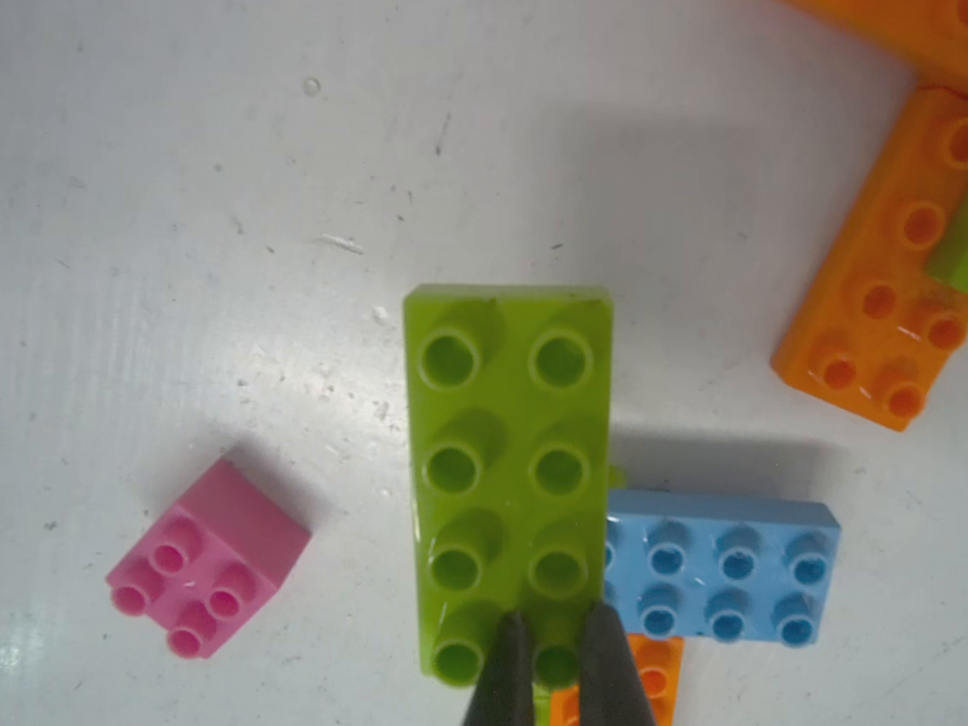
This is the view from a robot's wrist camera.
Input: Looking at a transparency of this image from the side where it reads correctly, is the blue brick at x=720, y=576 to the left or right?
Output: right
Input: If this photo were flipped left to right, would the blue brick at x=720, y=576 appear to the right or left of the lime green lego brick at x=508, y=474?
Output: left
